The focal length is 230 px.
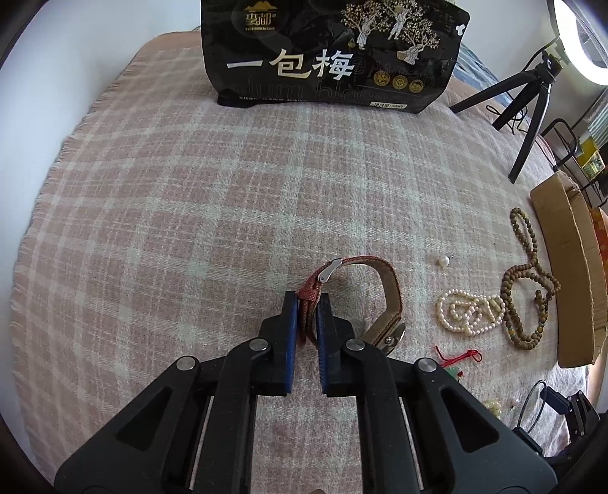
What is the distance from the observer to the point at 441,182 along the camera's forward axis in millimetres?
184

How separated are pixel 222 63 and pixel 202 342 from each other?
0.673ft

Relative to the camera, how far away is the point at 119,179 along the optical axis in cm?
14.4

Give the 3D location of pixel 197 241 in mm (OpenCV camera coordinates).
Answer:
(-67, 1, 136)

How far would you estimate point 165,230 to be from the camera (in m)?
0.14

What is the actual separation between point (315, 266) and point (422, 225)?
0.09 meters

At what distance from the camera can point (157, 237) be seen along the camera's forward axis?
0.13 metres

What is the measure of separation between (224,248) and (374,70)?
0.20 meters

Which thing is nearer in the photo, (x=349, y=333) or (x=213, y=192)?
(x=349, y=333)

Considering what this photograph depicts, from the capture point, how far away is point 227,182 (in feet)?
0.51

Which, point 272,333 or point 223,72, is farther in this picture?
point 223,72

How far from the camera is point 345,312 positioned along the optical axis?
0.436 feet

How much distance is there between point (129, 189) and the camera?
14.2cm

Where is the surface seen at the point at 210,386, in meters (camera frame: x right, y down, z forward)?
(-0.031, 0.048, 0.061)

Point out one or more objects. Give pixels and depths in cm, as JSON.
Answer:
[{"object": "wristwatch", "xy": [384, 283], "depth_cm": 12.7}, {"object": "blanket", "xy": [152, 213], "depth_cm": 13.8}]

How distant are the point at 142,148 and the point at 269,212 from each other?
0.14m

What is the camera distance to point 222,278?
0.13 m
